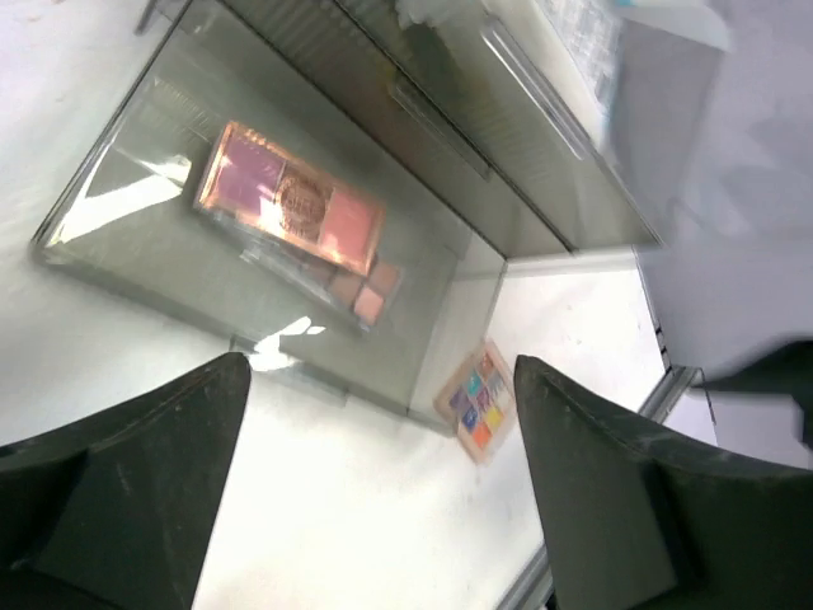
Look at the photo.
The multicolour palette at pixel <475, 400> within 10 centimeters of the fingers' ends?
no

